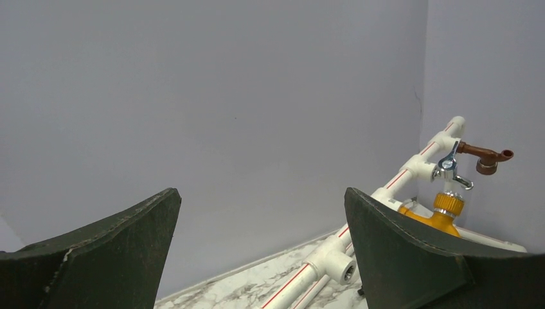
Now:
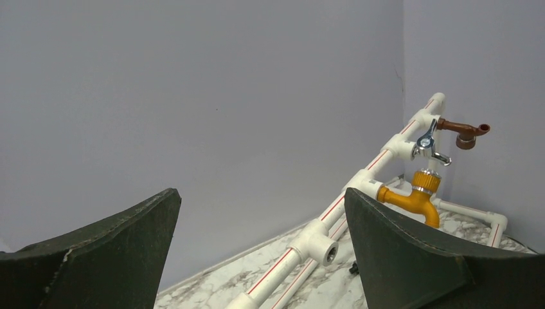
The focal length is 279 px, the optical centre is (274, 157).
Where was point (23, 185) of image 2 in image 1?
[41, 179]
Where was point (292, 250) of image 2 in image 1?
[309, 265]
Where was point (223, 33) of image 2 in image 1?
[248, 44]
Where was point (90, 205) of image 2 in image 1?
[103, 204]
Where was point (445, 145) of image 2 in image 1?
[463, 170]
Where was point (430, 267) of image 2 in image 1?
on the gripper
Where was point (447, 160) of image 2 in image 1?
[469, 184]
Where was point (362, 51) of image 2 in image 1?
[383, 70]
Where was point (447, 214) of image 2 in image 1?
hidden
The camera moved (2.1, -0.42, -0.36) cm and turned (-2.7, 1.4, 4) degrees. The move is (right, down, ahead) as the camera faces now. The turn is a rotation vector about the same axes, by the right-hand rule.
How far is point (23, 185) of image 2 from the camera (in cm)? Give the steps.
Same point in image 1: (41, 179)
Lens distortion: small
Corrected for the turn = (41, 179) rotated by (2.7, -1.4, -4) degrees = (32, 183)
Disparity in x = 32 - 23 = 9 px, too small to triangulate
Depth ≈ 60.5 cm
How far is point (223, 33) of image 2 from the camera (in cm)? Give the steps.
Same point in image 1: (248, 44)
Lens distortion: small
Corrected for the turn = (248, 44) rotated by (2.7, -1.4, -4) degrees = (232, 30)
Disparity in x = 232 - 223 = 9 px, too small to triangulate
Depth ≈ 64.2 cm
